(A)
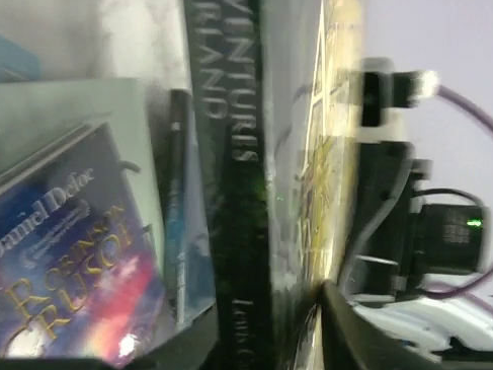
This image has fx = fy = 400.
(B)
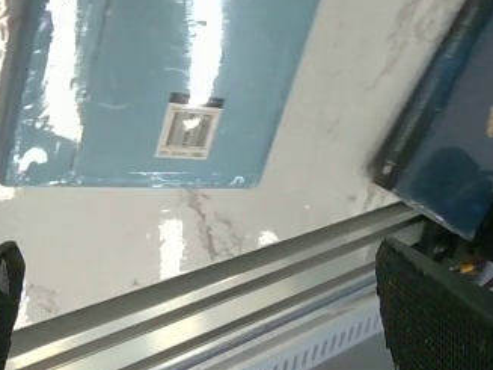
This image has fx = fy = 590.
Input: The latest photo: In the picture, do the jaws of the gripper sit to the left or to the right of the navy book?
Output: Left
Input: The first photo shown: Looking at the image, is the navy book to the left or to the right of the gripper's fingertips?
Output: Left
